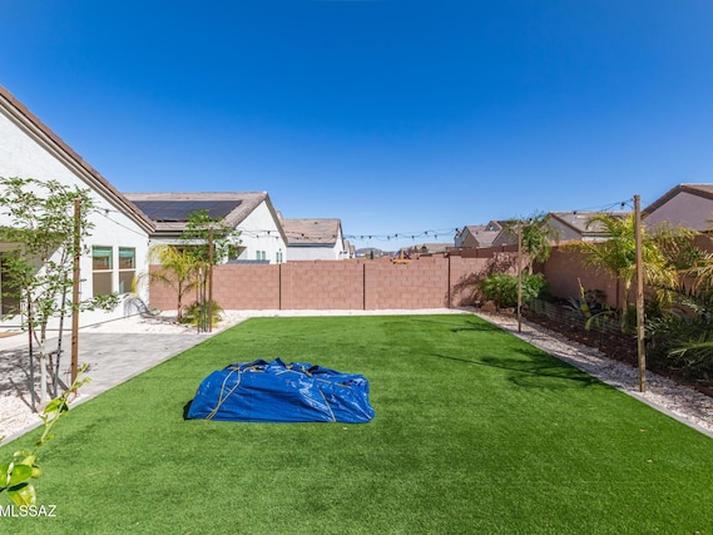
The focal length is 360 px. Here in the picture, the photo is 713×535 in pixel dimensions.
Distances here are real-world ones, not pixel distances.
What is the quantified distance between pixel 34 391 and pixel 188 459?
3380 mm

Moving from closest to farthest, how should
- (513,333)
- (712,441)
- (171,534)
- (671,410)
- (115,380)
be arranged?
(171,534) → (712,441) → (671,410) → (115,380) → (513,333)

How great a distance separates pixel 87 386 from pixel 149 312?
7.64m

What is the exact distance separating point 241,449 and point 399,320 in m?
8.22

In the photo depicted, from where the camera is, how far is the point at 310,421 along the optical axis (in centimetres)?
427

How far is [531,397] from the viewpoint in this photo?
5.01 m

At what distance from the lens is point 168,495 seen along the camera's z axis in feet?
9.70

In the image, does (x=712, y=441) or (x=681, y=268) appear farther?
(x=681, y=268)

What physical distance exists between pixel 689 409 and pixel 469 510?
3.83m

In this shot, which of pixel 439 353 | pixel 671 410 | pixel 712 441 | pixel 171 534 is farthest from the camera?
pixel 439 353

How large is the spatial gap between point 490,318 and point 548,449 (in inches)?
322

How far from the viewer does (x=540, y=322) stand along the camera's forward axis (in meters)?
10.6

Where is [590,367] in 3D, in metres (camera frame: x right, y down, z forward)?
(4.09, 1.75, 6.45)

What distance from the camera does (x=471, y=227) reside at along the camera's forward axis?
1663 inches

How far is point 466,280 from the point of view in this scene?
46.1ft

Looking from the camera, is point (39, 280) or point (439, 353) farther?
point (439, 353)

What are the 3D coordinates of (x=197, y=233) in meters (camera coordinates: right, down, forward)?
(-4.43, -0.94, 10.06)

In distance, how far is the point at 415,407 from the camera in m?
4.68

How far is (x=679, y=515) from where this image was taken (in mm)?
2766

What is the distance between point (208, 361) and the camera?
22.4 feet

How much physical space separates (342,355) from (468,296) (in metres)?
8.23

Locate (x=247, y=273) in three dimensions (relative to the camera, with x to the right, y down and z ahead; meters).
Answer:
(-4.04, 0.24, 13.40)

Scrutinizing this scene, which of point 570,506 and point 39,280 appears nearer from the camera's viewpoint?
point 570,506
